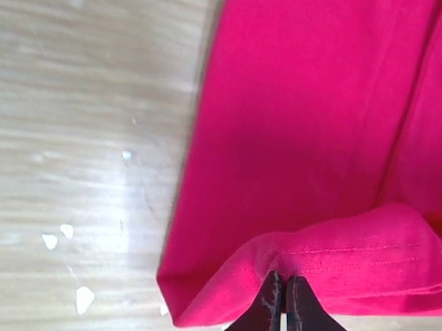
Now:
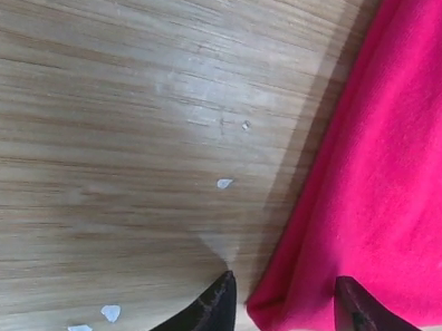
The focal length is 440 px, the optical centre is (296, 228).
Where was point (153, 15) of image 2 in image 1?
[68, 65]
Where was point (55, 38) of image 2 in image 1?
[20, 79]
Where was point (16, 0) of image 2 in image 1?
[1, 63]
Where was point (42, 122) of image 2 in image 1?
[18, 119]
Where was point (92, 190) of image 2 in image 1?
[47, 155]
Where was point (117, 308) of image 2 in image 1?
[70, 227]
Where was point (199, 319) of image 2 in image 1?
on the gripper
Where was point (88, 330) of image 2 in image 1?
[54, 239]
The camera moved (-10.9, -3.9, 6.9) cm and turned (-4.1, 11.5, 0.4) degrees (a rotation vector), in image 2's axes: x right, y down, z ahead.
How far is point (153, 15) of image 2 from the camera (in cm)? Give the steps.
Match in image 1: (68, 65)
Lens distortion: small
Without the rotation = (68, 65) rotated by (4.1, -11.5, -0.4) degrees = (-71, 4)
Shift in x = -71 - 153 = -224 px
Pixels from centre = -71 - 296 = -367 px
Depth = (focal length * move right - pixels from centre * move ahead) / shift = (440 * (-10.9) - (-367) * 6.9) / (-224) = (-4796 - (-2532.3)) / (-224) = -2263.7 / (-224) = 10.1 cm
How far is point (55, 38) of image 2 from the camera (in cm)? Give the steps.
Match in image 1: (20, 79)
Lens distortion: too large to triangulate
Estimated depth: about 8.9 cm
